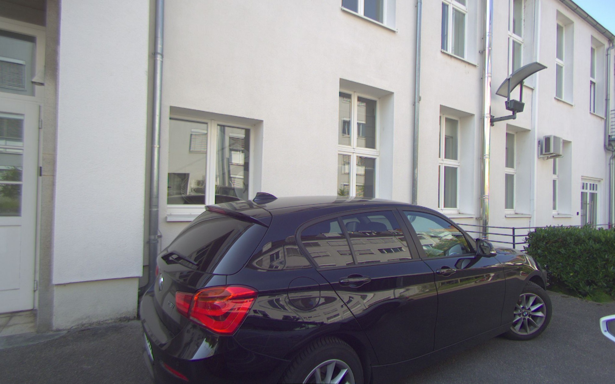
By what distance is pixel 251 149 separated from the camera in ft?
17.0

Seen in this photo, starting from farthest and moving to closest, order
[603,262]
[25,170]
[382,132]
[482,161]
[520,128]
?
[520,128] > [482,161] > [382,132] > [603,262] > [25,170]

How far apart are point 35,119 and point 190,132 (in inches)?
209

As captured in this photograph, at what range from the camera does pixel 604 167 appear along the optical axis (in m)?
12.3

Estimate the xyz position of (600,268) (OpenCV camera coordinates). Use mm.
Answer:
(4426, 1089, 4808)

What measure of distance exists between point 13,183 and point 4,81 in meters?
4.61

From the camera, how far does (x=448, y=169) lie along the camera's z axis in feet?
27.5

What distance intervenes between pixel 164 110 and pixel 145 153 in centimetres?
77

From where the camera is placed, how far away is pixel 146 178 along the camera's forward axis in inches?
157

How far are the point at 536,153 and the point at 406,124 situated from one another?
18.3 feet

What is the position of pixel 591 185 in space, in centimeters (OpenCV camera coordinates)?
(1089, -34, 1220)

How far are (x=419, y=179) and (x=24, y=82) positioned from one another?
21.3 ft

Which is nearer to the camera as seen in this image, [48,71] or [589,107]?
[48,71]

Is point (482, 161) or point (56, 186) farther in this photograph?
point (482, 161)

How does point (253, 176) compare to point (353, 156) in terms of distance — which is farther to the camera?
point (353, 156)

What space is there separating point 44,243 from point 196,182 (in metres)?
1.95

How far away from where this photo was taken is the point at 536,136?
9489 millimetres

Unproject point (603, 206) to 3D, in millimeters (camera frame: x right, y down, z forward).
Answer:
(11487, 468, 12316)

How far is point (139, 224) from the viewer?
4014 millimetres

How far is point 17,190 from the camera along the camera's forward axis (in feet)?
11.7

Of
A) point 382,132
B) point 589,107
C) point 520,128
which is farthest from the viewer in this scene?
point 589,107

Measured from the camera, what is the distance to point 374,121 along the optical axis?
262 inches

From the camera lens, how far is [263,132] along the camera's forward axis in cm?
488
